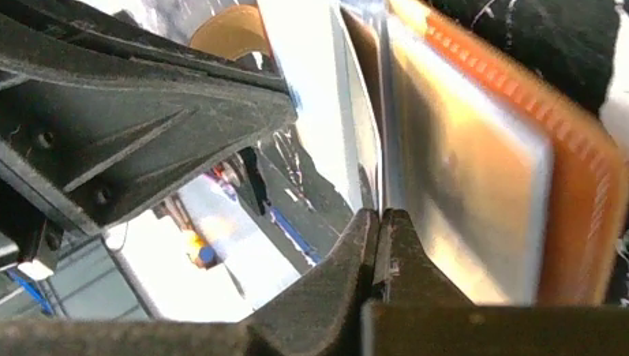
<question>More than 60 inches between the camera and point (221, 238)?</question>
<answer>No</answer>
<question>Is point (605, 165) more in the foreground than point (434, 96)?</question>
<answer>Yes</answer>
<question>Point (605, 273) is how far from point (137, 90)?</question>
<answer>5.7 inches</answer>
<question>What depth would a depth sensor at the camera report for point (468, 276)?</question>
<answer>6.0 inches</answer>
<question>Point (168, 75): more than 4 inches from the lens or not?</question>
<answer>Yes</answer>
